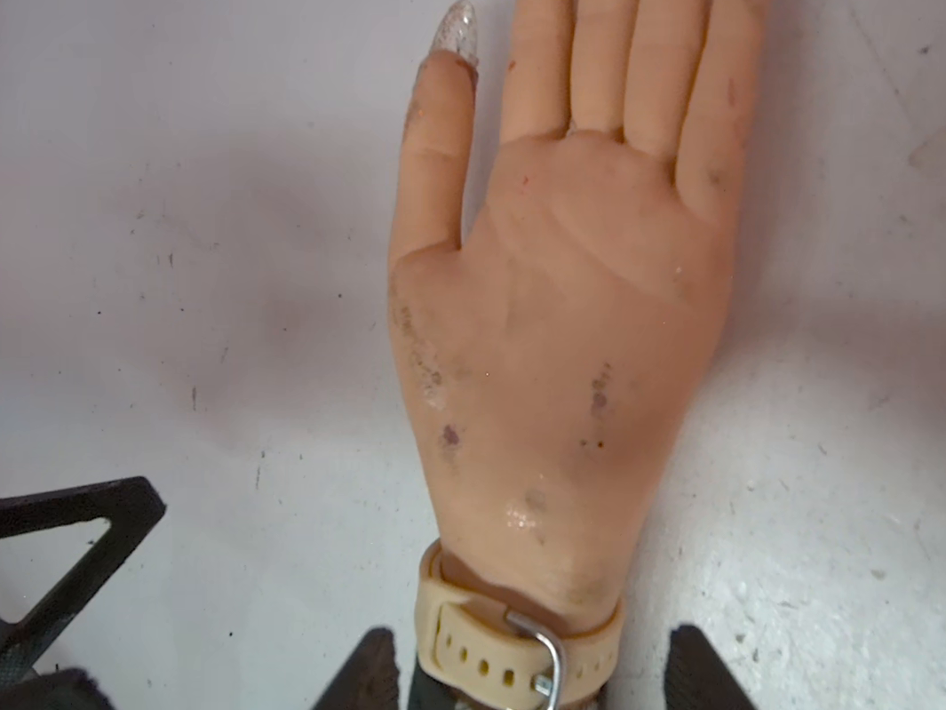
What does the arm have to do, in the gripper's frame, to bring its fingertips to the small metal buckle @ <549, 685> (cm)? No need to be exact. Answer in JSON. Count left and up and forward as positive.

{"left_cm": 0, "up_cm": -4, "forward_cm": 2}

